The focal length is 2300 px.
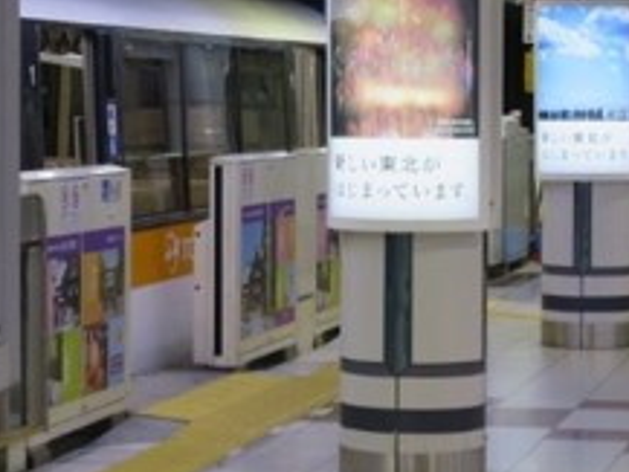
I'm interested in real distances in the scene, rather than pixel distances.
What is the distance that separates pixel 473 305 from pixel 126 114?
5674 millimetres

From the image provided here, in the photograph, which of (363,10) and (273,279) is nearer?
(363,10)

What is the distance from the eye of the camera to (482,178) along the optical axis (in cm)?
997

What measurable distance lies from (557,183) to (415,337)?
6.21 m

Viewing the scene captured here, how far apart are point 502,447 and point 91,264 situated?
2236 mm

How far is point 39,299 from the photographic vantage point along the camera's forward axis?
1039 cm

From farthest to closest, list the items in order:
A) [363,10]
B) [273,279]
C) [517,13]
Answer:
[517,13]
[273,279]
[363,10]

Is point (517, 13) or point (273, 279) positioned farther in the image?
point (517, 13)

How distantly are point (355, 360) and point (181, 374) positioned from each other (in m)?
4.19

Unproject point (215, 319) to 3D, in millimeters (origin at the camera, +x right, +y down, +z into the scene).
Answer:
(-617, 525, 14362)

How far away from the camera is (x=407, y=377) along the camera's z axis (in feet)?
33.5

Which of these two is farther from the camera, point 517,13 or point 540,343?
point 517,13

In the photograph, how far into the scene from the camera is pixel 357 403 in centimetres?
1029

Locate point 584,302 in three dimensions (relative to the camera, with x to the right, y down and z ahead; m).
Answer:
(1.85, 0.46, 16.01)

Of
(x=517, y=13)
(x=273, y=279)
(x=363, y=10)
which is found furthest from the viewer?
(x=517, y=13)

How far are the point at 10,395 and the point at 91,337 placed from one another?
1227 mm

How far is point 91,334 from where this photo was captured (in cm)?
1122

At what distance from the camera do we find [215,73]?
17.8 metres

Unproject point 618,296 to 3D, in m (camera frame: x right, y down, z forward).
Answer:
(2.09, 0.42, 15.98)

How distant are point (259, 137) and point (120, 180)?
7.52 metres

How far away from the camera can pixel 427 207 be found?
32.5 feet

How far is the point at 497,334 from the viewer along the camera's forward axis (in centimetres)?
1695

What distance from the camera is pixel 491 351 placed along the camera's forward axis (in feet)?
51.8
